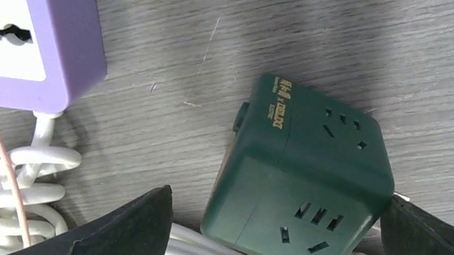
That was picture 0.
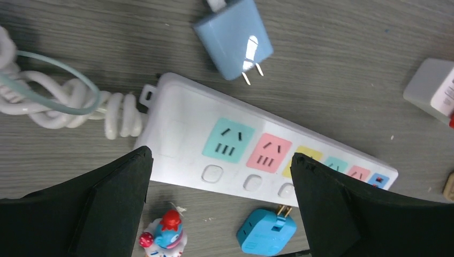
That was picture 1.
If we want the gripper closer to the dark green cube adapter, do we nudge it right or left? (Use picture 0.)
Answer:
Right
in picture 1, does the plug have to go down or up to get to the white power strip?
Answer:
Down
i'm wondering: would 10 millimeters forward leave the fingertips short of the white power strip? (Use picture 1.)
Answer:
Yes
